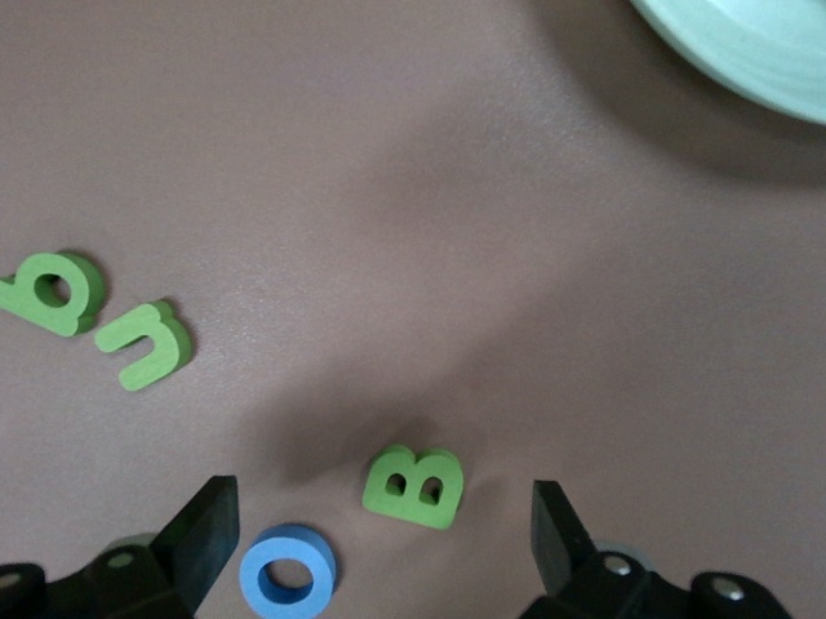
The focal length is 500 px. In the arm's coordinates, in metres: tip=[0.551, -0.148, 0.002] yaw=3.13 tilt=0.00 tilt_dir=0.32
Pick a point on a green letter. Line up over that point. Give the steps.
Green letter: pixel (405, 502)
Where the gripper would land: (385, 504)
Gap right in the picture: about 0.006 m
Gap up in the picture: about 0.002 m
Picture right, in the arm's axes = (cos(yaw), sin(yaw)) = (cos(3.13), sin(3.13)) = (-1.000, 0.012)
Picture up, in the arm's axes = (-sin(yaw), cos(yaw)) = (-0.012, -1.000)
Move = gap right * picture right + gap up * picture up = 0.006 * (-1.000, 0.012) + 0.002 * (-0.012, -1.000) = (-0.006, -0.002) m
New position = tip + move = (0.551, -0.148) + (-0.006, -0.002) = (0.545, -0.150) m
Length of the move = sqrt((-0.006)^2 + (-0.002)^2) = 0.006 m
Lined up to begin with (within 0.02 m)? 0.006 < 0.02, so yes
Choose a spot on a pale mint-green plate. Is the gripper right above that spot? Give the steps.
Pale mint-green plate: pixel (762, 48)
Where the gripper would land: (385, 504)
Gap right in the picture: about 0.110 m
Gap up in the picture: about 0.138 m
Picture right, in the arm's axes = (cos(yaw), sin(yaw)) = (cos(3.13), sin(3.13)) = (-1.000, 0.012)
Picture up, in the arm's axes = (-sin(yaw), cos(yaw)) = (-0.012, -1.000)
Move = gap right * picture right + gap up * picture up = 0.110 * (-1.000, 0.012) + 0.138 * (-0.012, -1.000) = (-0.112, -0.137) m
New position = tip + move = (0.551, -0.148) + (-0.112, -0.137) = (0.439, -0.285) m
Length of the move = sqrt((-0.112)^2 + (-0.137)^2) = 0.177 m
Lined up (within 0.02 m)? 0.177 >= 0.02, so no
